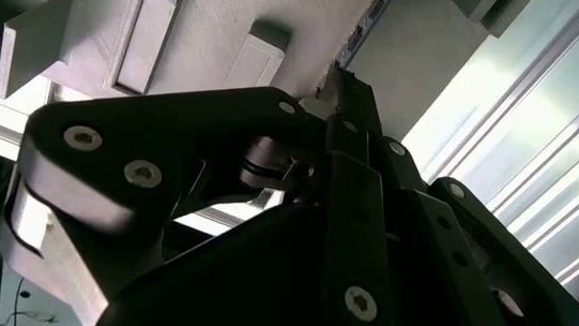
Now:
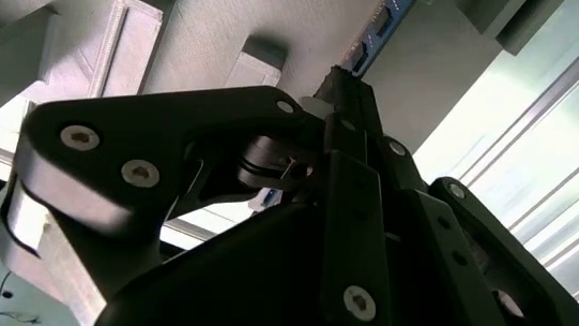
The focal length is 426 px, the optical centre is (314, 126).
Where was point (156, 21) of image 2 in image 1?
[171, 5]
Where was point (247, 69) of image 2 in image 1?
[254, 50]
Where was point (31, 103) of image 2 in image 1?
[53, 83]
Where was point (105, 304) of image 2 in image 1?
on the gripper
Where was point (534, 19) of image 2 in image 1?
[514, 4]
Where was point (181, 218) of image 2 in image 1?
hidden
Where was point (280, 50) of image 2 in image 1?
[284, 34]
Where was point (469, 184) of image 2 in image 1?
[459, 162]
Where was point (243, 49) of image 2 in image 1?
[250, 32]
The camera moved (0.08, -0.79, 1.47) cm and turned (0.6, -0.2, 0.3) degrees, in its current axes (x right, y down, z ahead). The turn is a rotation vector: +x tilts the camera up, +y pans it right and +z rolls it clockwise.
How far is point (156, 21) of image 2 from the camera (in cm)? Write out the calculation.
Same point in image 1: (171, 5)
Lens distortion: small
Corrected for the turn = (171, 5) rotated by (-0.6, 0.2, -0.3) degrees = (172, 11)
Disparity in x = 172 - 156 = 16 px
Pixels from centre = 172 - 314 = -142 px
Depth = (focal length * move right - pixels from centre * move ahead) / disparity = (426 * 0.08 - (-142) * 1.47) / 16 = (34.08 - (-208.74)) / 16 = 242.82 / 16 = 15.2 cm
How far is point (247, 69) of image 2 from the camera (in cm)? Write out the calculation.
Same point in image 1: (254, 50)
Lens distortion: small
Corrected for the turn = (254, 50) rotated by (-0.6, 0.2, -0.3) degrees = (255, 55)
Disparity in y = 55 - 69 = -14 px
Pixels from centre = 55 - 126 = -71 px
Depth = (focal length * move down - pixels from centre * move ahead) / disparity = (426 * (-0.79) - (-71) * 1.47) / (-14) = (-336.54 - (-104.37)) / (-14) = -232.17 / (-14) = 16.6 cm
